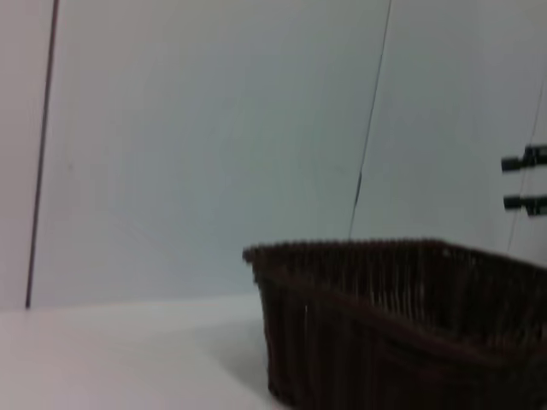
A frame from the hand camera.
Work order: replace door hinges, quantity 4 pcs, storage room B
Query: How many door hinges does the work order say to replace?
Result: The work order says to replace 4 door hinges.
Query: Estimate how far from the lens the pale grey panelled wall seen at <197, 145> is. No need to be exact.
Result: About 21 in.
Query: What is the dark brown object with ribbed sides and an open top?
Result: It looks like a woven basket.
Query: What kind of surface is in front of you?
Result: A plain white surface
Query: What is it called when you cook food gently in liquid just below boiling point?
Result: Simmering
Query: What's the range from the camera to point <90, 167>? No need to be exact.
Result: About 19 in.
Query: Under 50 in from the camera, point <190, 150>?
Result: Yes.
Query: How far is the pale grey panelled wall seen at <197, 145> to the spot seen at <42, 154>? No need to be exact.
Result: About 6 in.
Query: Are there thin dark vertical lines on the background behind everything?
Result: Yes, there are.
